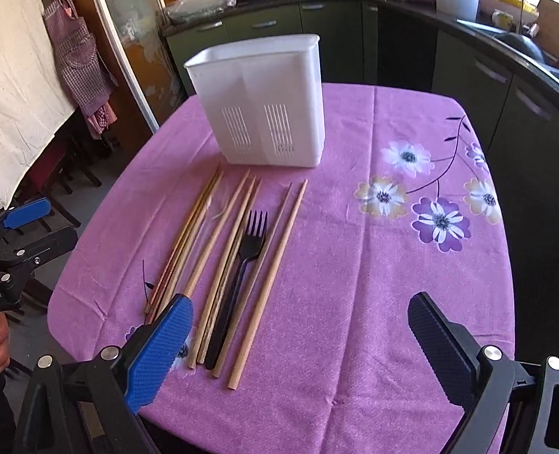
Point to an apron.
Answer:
(80,53)

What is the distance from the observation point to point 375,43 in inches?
48.18

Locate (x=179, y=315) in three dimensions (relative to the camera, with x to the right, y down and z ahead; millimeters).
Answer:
(-43, 38, 104)

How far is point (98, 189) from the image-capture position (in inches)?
66.56

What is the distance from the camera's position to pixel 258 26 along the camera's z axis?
1.31 meters

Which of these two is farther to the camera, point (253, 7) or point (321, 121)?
point (253, 7)

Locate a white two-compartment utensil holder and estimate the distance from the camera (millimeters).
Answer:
[263,103], 261 millimeters

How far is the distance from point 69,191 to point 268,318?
2.44 m

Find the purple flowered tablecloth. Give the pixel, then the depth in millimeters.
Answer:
(364, 285), 230 millimeters

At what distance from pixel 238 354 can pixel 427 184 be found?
0.28m

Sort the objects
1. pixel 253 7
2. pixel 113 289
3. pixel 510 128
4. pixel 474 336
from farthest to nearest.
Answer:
1. pixel 253 7
2. pixel 510 128
3. pixel 113 289
4. pixel 474 336

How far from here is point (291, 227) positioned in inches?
11.09

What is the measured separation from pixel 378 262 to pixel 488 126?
0.70 meters

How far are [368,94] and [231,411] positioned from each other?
1.660 ft

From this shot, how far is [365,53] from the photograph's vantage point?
1451 mm

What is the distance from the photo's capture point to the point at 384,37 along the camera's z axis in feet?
3.54

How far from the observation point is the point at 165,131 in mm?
472

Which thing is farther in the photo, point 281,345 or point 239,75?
point 239,75

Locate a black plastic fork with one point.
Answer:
[241, 273]

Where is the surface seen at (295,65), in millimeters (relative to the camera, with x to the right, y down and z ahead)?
(13, -150, 213)

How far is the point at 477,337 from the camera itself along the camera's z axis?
0.573ft
